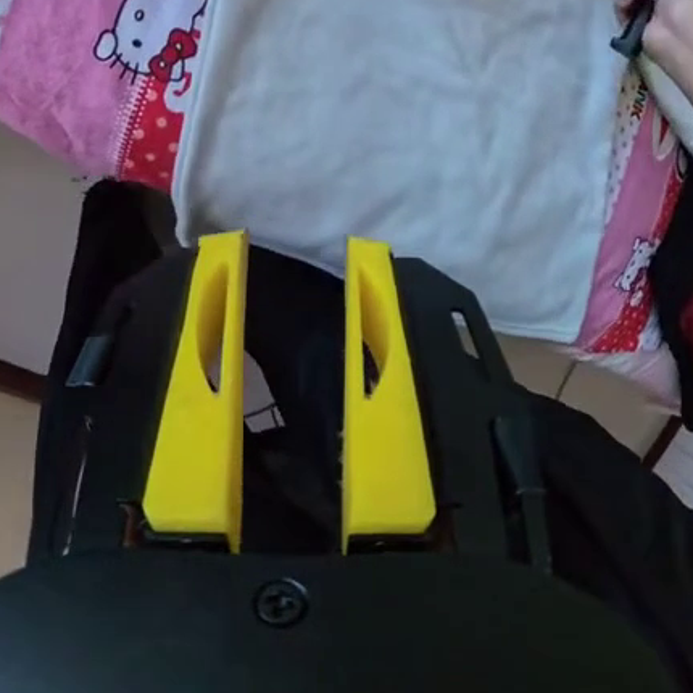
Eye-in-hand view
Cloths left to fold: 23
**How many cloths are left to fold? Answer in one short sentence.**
There are 23 cloths left to fold.

**What distance is the spot at pixel (516, 321) from the camera at?**
49.5 cm

**What's the distance from my viewpoint to the spot at (400, 58)?**
30.4 cm

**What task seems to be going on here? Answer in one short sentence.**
Someone seems to be handling or folding a pale cloth using a hand-held gripper.

**Which of the spot at pixel (10, 284) and the spot at pixel (79, 108) is at the greater distance from the camera?**
the spot at pixel (10, 284)

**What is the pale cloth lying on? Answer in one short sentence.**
It is lying on pink and red fabric with a cartoon cat print.

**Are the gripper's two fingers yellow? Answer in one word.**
Yes

